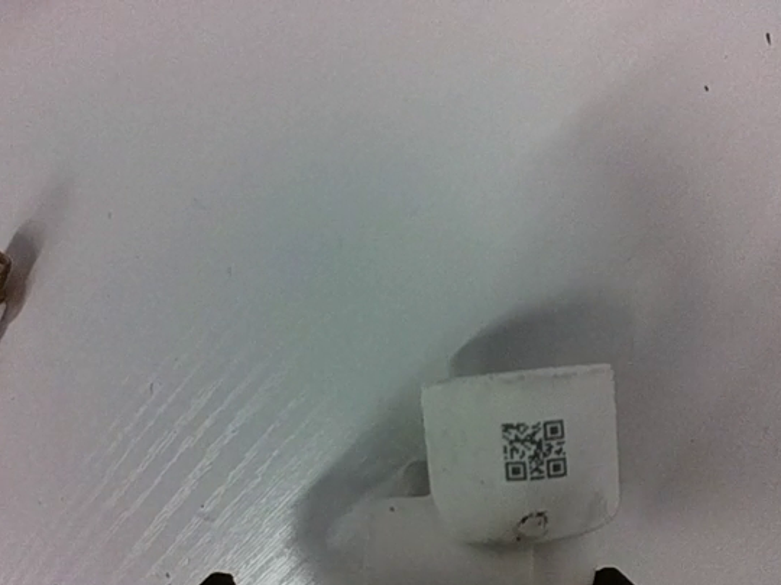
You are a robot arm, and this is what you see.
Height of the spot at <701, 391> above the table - 0.0 in
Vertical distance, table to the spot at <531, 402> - 1.5 in
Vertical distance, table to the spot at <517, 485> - 1.4 in
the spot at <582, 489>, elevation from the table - 1.4 in
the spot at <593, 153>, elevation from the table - 0.0 in
